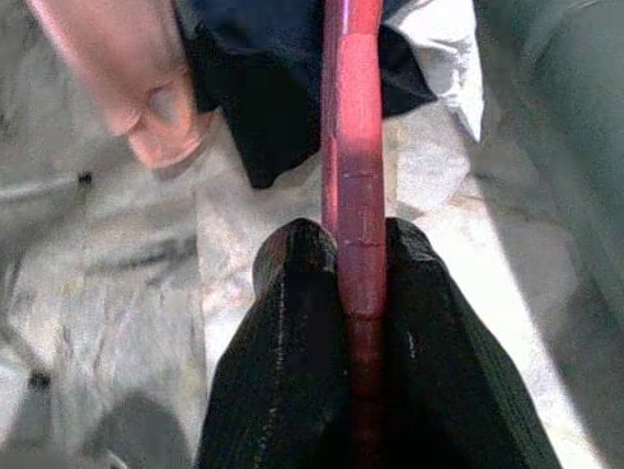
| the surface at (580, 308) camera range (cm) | 79 |
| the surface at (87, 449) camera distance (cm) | 88 |
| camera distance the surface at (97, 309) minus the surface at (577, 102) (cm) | 48 |
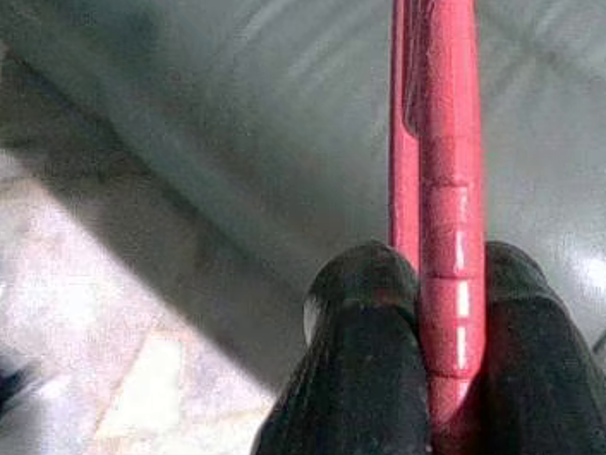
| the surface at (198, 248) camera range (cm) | 88 |
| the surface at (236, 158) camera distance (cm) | 55 |
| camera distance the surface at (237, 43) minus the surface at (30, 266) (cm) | -33 |
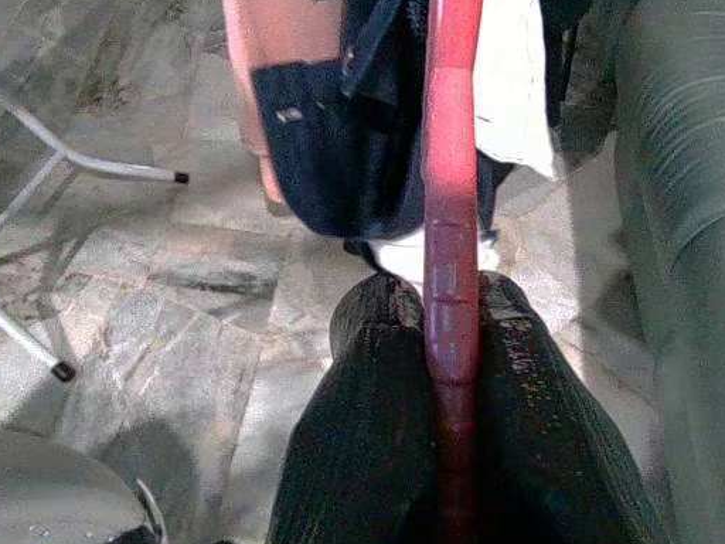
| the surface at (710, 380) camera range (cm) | 55 |
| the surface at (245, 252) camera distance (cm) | 112 |
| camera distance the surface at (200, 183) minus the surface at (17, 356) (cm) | 22 |
